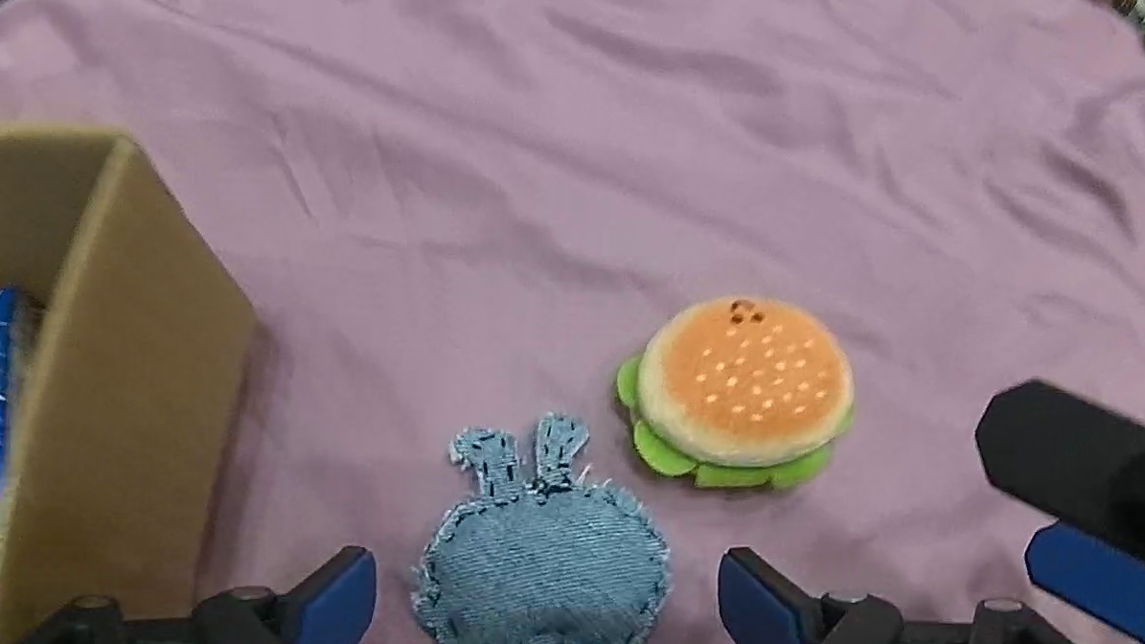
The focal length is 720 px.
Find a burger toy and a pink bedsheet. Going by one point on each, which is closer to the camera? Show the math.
Burger toy: at (739, 396), depth ≈ 17.4 cm
Pink bedsheet: at (505, 58), depth ≈ 23.5 cm
Comparison: 17.4 < 23.5
Closer to the camera: burger toy
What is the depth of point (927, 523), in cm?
19.0
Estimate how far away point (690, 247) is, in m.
0.217
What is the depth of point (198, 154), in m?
0.212
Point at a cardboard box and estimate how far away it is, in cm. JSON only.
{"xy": [122, 227], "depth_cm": 11.2}
